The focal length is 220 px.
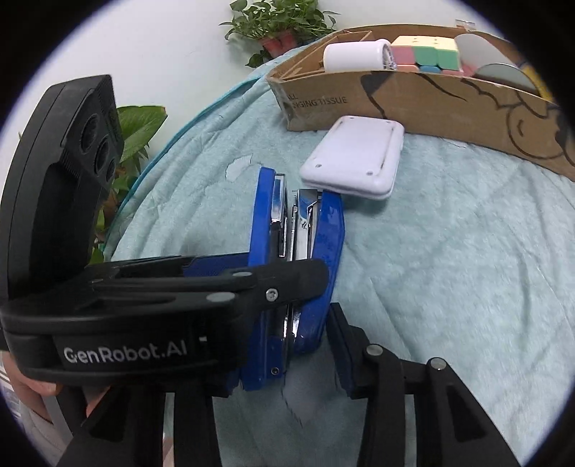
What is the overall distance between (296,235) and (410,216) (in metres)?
0.079

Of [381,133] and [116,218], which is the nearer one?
[381,133]

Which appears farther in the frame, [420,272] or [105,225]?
[105,225]

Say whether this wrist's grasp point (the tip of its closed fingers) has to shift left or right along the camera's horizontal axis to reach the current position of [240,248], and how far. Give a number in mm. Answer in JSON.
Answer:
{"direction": "left", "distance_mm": 42}

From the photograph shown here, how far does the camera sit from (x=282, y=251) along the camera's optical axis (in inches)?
5.10

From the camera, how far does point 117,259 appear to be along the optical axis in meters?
0.284

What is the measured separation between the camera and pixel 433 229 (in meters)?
0.121

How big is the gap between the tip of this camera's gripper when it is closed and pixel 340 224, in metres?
0.061

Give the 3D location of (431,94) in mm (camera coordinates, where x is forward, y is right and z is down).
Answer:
(120, 117, -127)

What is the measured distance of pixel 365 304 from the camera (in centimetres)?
11.8

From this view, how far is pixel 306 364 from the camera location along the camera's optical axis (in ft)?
0.366

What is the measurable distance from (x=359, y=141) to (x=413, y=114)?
65 millimetres

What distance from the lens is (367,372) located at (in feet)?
0.222

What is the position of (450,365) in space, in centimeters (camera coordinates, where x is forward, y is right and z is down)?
(7.8, 8.2, 6.0)

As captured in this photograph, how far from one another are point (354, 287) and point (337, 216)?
0.152ft

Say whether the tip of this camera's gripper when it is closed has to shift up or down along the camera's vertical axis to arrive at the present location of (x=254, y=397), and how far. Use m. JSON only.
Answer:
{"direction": "down", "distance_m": 0.055}

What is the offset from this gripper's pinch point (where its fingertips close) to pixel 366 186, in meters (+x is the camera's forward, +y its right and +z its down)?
(0.005, 0.049, -0.076)

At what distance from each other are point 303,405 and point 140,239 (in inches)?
12.02

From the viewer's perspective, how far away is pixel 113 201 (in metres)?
0.312

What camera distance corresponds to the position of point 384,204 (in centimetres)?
14.6

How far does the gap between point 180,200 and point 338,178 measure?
23.3 centimetres

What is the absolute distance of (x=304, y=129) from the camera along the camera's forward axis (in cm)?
23.9

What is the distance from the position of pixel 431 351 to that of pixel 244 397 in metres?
0.112

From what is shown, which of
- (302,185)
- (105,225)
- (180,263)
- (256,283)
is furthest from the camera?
(105,225)

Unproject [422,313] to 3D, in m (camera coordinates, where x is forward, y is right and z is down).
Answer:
(0.100, 0.072, 0.036)

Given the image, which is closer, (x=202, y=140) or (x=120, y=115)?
(x=120, y=115)

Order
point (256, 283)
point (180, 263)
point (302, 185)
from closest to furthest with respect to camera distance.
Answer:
point (256, 283)
point (180, 263)
point (302, 185)
